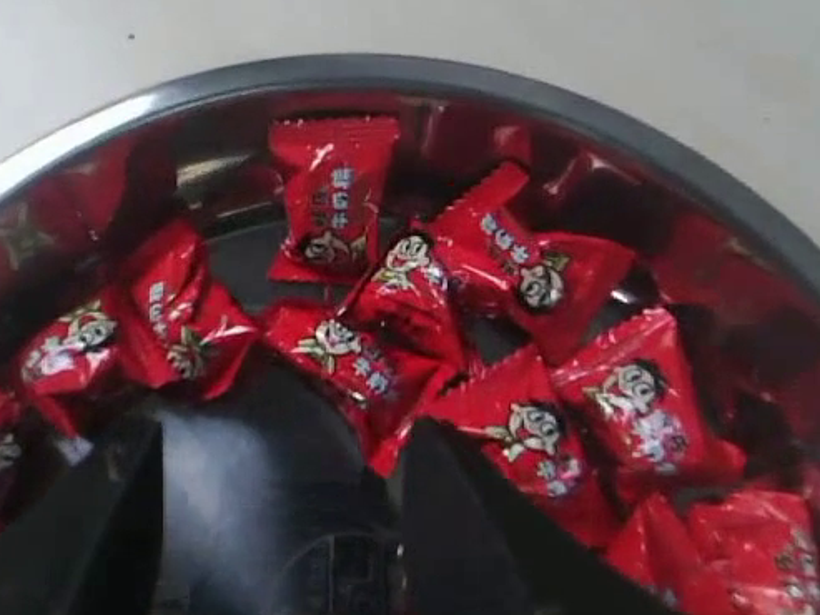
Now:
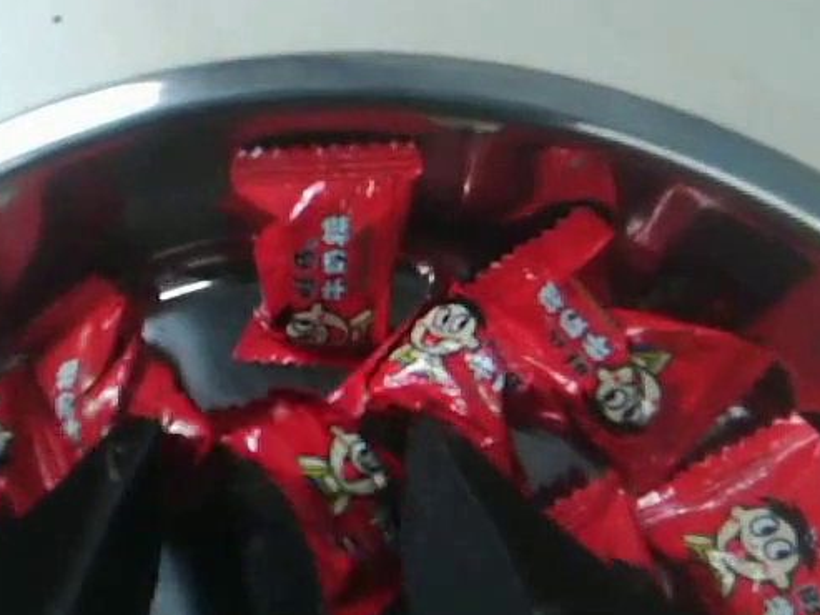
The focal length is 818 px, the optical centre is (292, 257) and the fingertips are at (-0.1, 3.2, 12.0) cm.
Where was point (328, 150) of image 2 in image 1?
[336, 121]
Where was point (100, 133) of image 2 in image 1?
[164, 116]
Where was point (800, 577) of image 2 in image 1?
[655, 405]
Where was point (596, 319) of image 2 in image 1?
[518, 235]
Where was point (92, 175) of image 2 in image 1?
[163, 145]
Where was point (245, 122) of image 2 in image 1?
[277, 101]
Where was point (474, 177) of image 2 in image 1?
[433, 141]
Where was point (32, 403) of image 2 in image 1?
[129, 309]
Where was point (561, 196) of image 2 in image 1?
[494, 155]
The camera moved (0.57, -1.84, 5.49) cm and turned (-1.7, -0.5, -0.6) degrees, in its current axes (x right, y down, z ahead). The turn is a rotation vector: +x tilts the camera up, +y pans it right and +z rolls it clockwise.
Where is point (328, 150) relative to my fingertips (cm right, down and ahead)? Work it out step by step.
Match in image 1: (336, 121)
Lens distortion: small
Corrected for the turn = (336, 121) rotated by (1.7, 0.5, 0.6) degrees = (345, 96)
Shift in y = 96 − 150 = -54 px
Pixels from centre = 96 − 257 = -161 px
Depth = (focal length × move down − pixels from centre × move ahead) / shift = (818 × (-1.84) − (-161) × 5.49) / (-54) = (-1505.12 − (-883.89)) / (-54) = -621.23 / (-54) = 11.5 cm
Right of the camera = (x − centre x) × depth / focal length = (328 − 292) × 11.5 / 818 = 0.5 cm
Down from the camera = (y − centre y) × depth / focal length = (150 − 257) × 11.5 / 818 = -1.5 cm
From the fingertips = (right, down, depth) − fingertips = (0.5, -1.5, 11.5) − (-0.1, 3.2, 12.0) = (0.6, -4.7, -0.5) cm
Between the fingers? no
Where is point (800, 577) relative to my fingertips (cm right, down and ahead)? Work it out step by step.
Match in image 1: (655, 405)
Lens distortion: small
Corrected for the turn = (655, 405) rotated by (1.7, 0.5, 0.6) degrees = (660, 384)
Shift in y = 384 − 577 = -193 px
Pixels from centre = 384 − 257 = 127 px
Depth = (focal length × move down − pixels from centre × move ahead) / shift = (818 × (-1.84) − 127 × 5.49) / (-193) = (-1505.12 − 697.23) / (-193) = -2202.35 / (-193) = 11.4 cm
Right of the camera = (x − centre x) × depth / focal length = (800 − 292) × 11.4 / 818 = 7.1 cm
Down from the camera = (y − centre y) × depth / focal length = (577 − 257) × 11.4 / 818 = 4.5 cm
From the fingertips = (right, down, depth) − fingertips = (7.1, 4.5, 11.4) − (-0.1, 3.2, 12.0) = (7.2, 1.3, -0.6) cm
Between the fingers? no
